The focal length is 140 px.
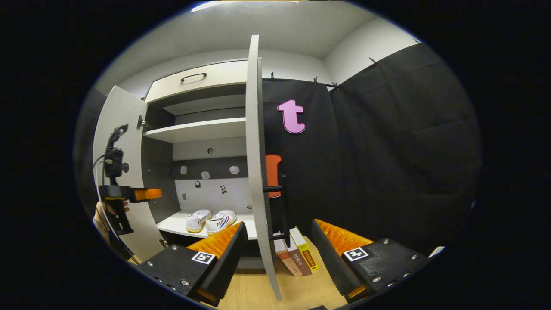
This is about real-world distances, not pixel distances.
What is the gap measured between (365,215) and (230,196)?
2.768ft

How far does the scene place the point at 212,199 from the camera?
64.4 centimetres

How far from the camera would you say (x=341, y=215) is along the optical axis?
0.888m

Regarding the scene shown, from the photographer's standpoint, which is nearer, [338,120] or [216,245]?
[216,245]

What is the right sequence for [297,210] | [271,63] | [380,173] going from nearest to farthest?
[380,173] < [297,210] < [271,63]

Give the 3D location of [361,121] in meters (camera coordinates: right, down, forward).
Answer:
(0.577, -0.286, 0.770)

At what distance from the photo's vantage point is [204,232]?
0.413 m

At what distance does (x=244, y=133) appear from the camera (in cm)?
62.6

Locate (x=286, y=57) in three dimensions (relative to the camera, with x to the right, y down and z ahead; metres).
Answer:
(0.143, -1.717, 1.516)

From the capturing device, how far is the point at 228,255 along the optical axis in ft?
0.262

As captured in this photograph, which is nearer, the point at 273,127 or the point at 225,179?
the point at 225,179

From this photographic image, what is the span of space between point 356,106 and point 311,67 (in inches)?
52.62

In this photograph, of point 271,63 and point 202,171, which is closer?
point 202,171

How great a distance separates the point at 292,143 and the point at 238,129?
0.450 metres

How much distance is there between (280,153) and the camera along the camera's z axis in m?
0.895

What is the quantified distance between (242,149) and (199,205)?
432 mm

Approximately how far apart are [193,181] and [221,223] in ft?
1.099

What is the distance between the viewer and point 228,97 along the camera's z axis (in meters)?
0.549

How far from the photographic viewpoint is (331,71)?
1528mm

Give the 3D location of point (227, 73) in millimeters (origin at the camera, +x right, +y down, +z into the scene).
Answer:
(-196, -388, 432)

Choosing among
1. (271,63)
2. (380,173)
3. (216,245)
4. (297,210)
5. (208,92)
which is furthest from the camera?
(271,63)

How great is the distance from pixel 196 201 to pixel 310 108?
1.033 metres

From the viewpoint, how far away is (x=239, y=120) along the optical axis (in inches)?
17.67
